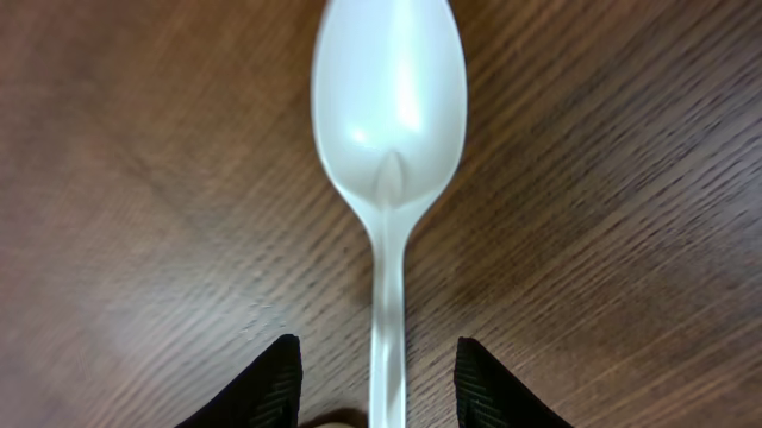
How far off is the white spoon at (389, 94) from the hand's fingertips in cm? Roughly is fine. Spell it out.
six centimetres
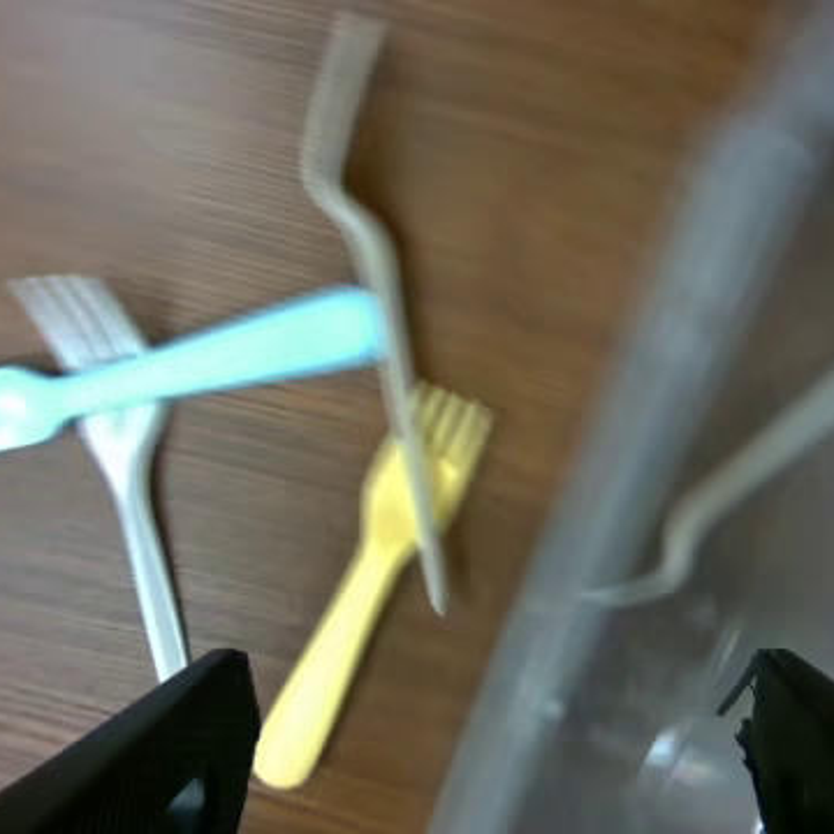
How far off is the white fork at (77, 313) from the hand's fingertips in cm? Roughly is fine. Spell it out.
nineteen centimetres
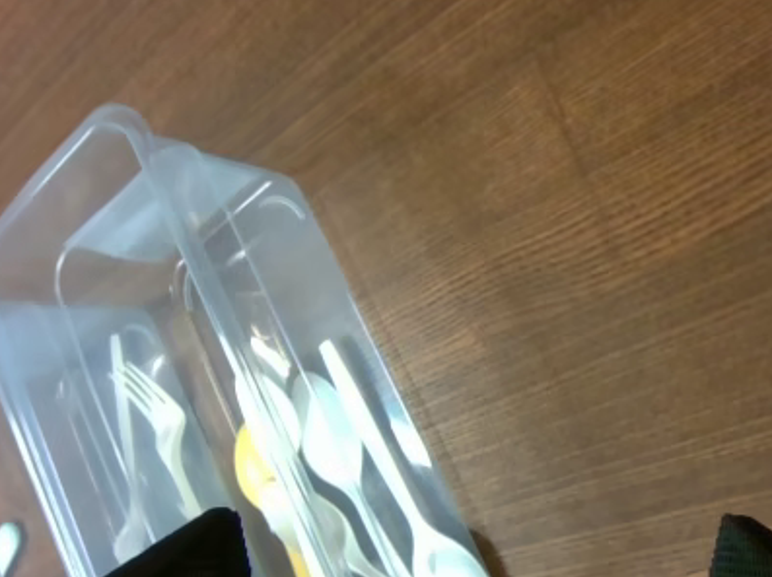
How far off is the white fork at (158, 407) from the hand's fingertips in cm? Roughly is fine. Spell it out.
thirty-four centimetres
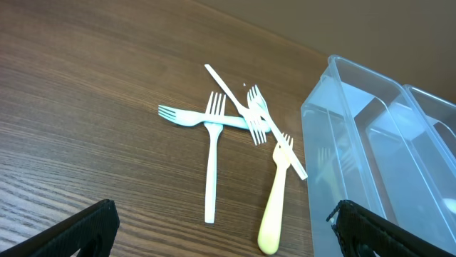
How far off is the white fork at (214, 110) from the hand's fingertips in cm? Roughly is fine. Spell it out.
twenty-four centimetres
